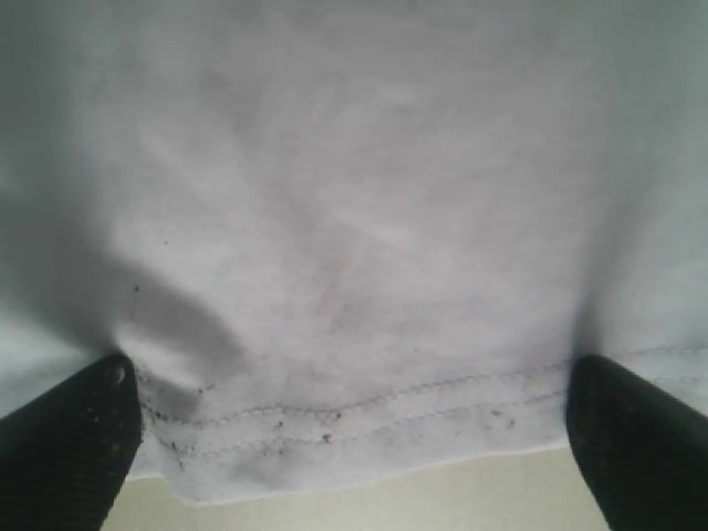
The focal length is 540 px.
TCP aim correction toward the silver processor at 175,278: not in this picture
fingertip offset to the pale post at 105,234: no pale post visible
the stitched hem at 354,425 from gripper fingertips: 0.4 inches
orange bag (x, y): can't see any orange bag
